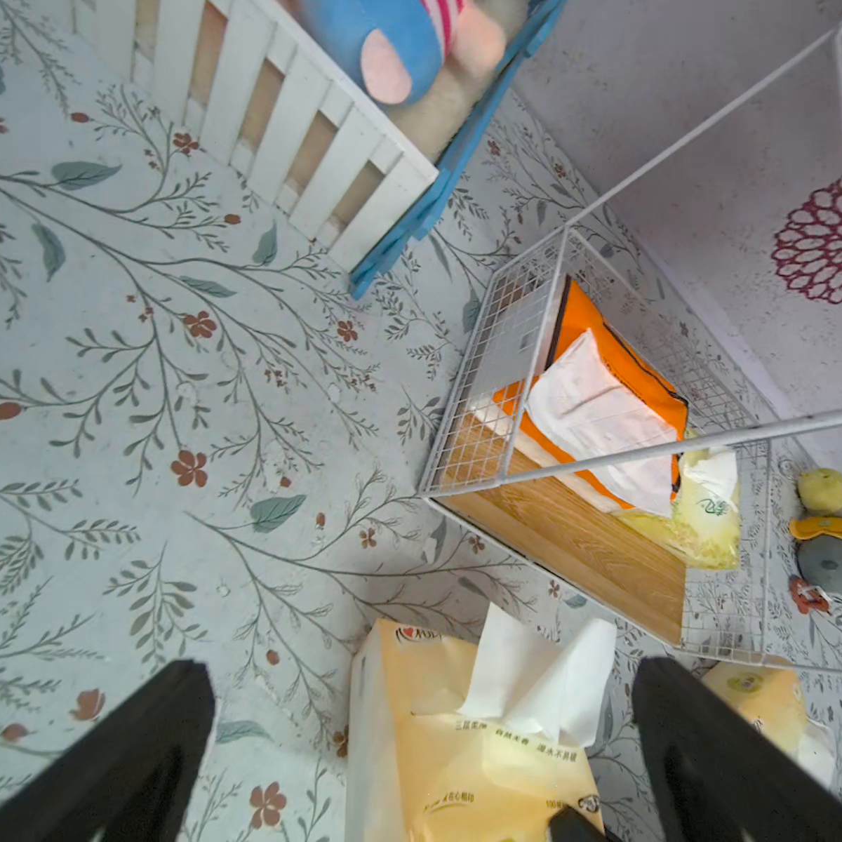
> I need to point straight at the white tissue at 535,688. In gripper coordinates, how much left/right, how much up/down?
Shift 0.046 m to the right and 0.115 m down.
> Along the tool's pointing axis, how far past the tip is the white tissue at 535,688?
That'd be 0.079 m.
